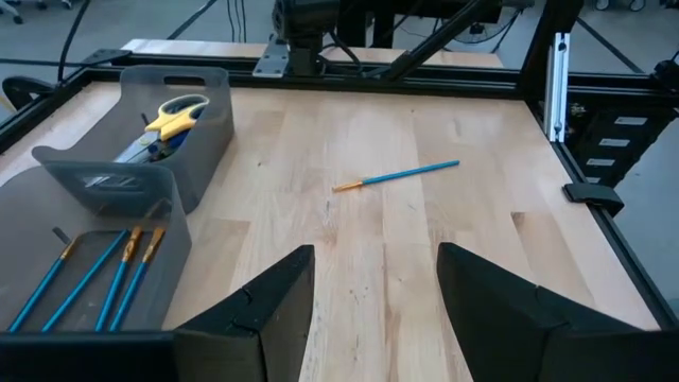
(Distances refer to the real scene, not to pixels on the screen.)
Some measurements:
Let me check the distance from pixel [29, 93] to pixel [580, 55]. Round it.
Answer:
317cm
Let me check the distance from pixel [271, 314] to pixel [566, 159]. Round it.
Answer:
49cm
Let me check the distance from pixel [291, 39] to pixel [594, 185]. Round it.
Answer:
45cm
